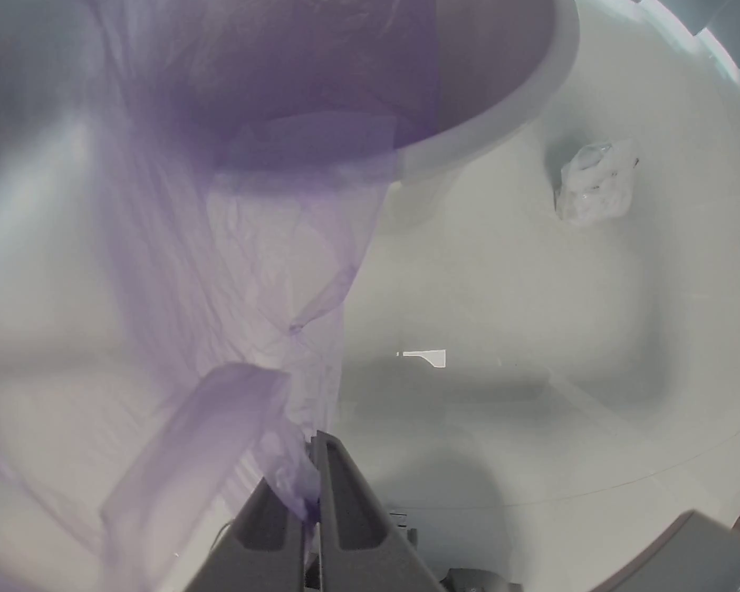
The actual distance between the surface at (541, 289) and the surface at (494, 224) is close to 9 centimetres.
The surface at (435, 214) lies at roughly 31 centimetres from the camera.
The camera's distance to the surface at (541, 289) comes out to 30 centimetres.
